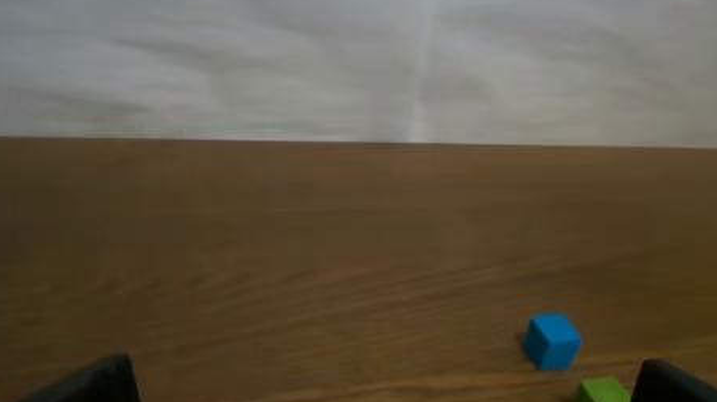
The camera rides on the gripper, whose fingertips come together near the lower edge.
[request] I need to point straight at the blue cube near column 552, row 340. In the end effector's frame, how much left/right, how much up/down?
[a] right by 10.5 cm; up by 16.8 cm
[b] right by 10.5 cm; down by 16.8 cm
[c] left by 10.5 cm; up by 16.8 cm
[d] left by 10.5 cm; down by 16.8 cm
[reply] b
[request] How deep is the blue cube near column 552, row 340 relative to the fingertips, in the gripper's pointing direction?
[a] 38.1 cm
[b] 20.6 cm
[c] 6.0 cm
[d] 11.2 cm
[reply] b
